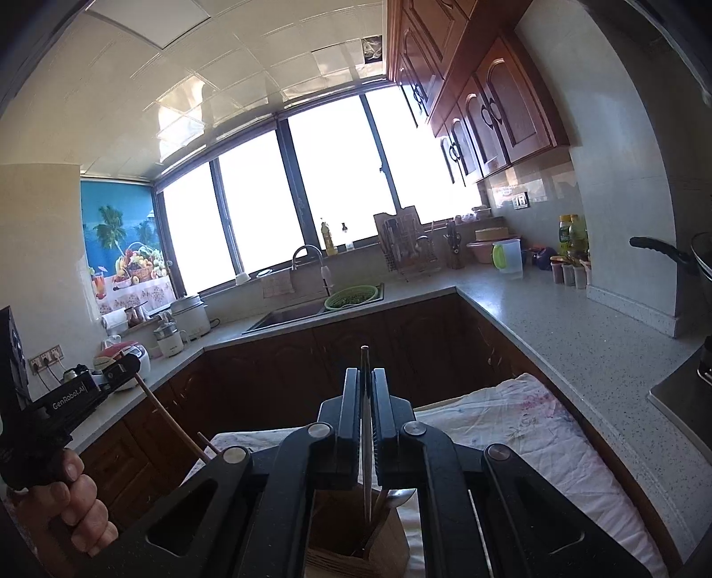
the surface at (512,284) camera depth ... 983 mm.
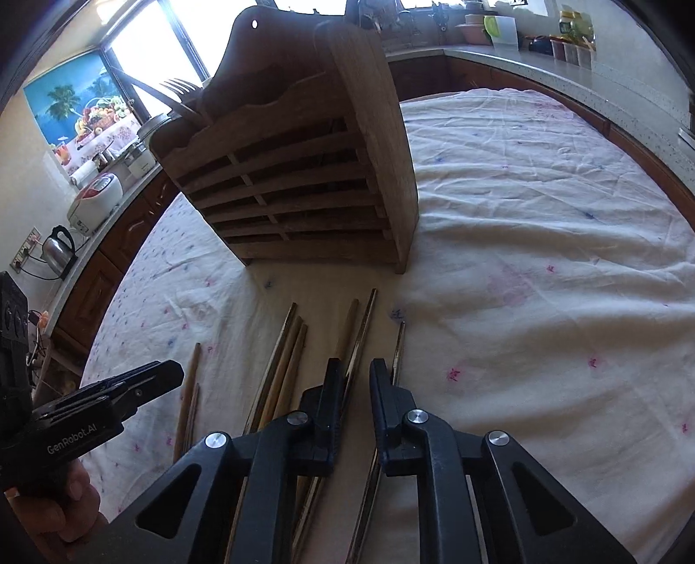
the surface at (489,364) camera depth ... 111 mm.
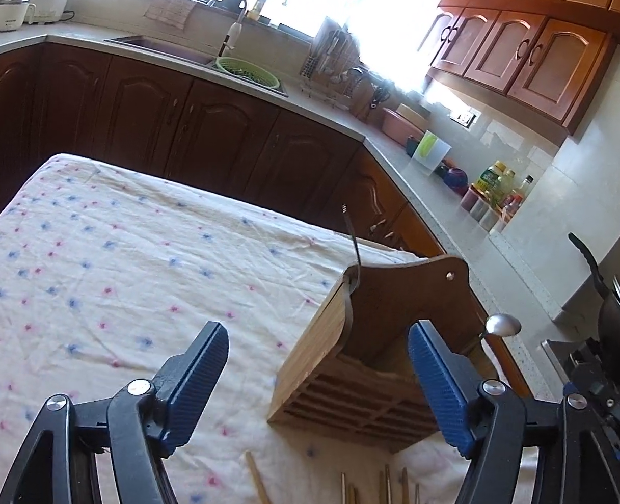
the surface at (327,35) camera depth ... 1242 mm.
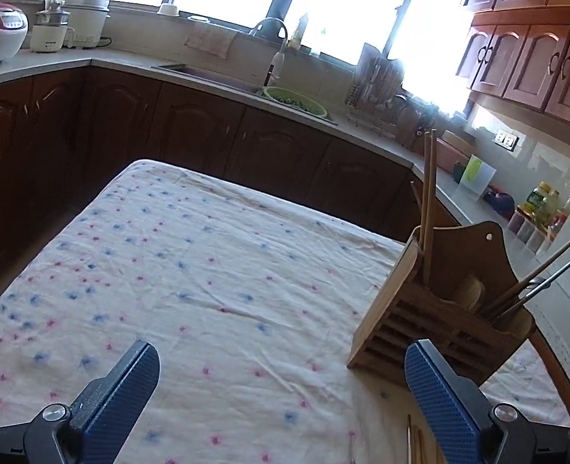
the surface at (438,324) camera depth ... 273 mm.
